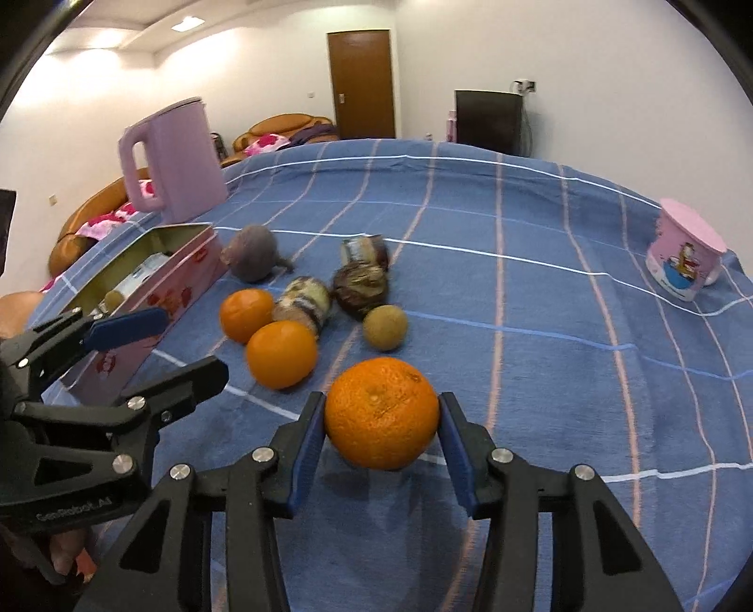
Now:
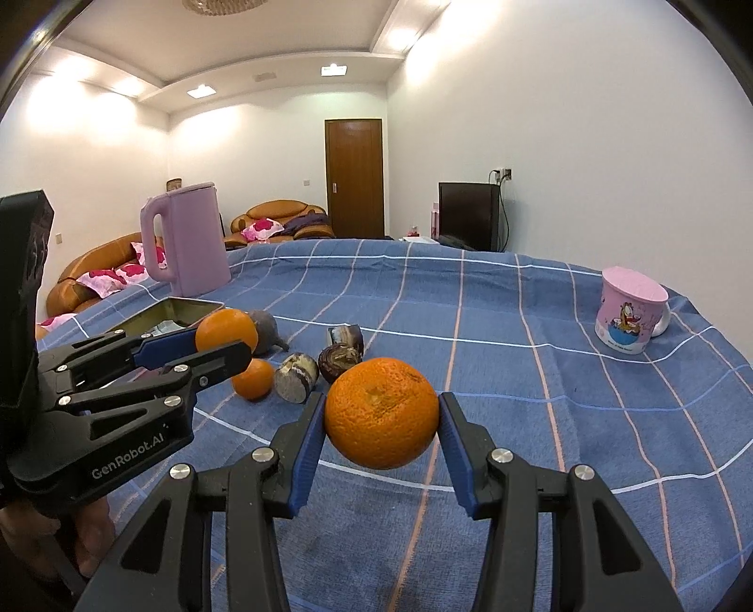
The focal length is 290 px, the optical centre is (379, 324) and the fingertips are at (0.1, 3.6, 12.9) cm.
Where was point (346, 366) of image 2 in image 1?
[368, 295]
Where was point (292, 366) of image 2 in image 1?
[297, 296]
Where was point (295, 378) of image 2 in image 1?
[301, 313]
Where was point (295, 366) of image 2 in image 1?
[300, 297]
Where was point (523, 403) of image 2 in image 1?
[589, 348]
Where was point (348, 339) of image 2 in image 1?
[369, 254]
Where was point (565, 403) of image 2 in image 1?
[634, 355]
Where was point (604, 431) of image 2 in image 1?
[670, 397]
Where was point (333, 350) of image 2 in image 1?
[351, 270]
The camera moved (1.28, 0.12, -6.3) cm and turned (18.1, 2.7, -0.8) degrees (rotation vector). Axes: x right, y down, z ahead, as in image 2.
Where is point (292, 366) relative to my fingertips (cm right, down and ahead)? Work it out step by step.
In image 1: (297, 296)
Lens distortion: too large to triangulate
Depth ≈ 22.1 cm
Right of the camera ≈ -6.9 cm
Down from the camera ≈ 3.3 cm
From the fingertips = (right, down, depth) - fingertips = (-6.9, 3.3, 22.1) - (0.1, 3.6, 12.9) = (-7.0, -0.3, 9.2) cm
If I closed now, would that point be between the fingertips? no
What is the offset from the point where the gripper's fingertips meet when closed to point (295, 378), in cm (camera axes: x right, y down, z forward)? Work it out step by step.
In image 1: (301, 313)
Lens distortion: too large to triangulate
Depth ≈ 21.5 cm
Right of the camera ≈ -6.5 cm
Down from the camera ≈ 4.2 cm
From the fingertips = (right, down, depth) - fingertips = (-6.5, 4.2, 21.5) - (0.1, 3.6, 12.9) = (-6.6, 0.6, 8.6) cm
If I closed now, would that point be between the fingertips? no
